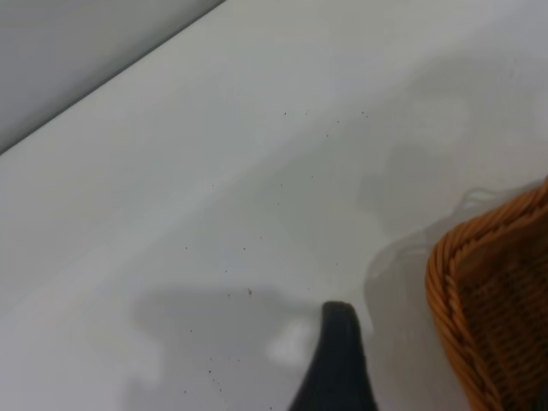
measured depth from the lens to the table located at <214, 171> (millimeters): 382
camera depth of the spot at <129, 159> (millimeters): 381
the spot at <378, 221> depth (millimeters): 377
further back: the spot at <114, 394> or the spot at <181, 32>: spot at <181, 32>
